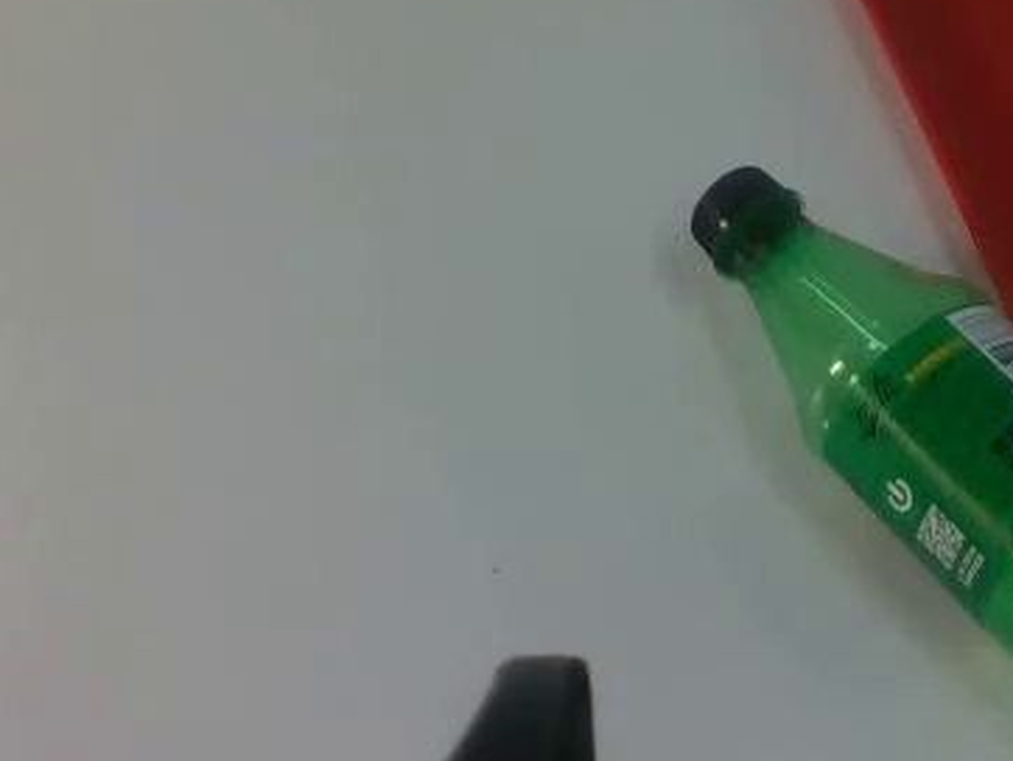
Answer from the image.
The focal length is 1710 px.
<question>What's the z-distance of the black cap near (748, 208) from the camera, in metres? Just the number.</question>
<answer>0.472</answer>
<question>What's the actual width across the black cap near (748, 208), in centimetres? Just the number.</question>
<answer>2.7</answer>
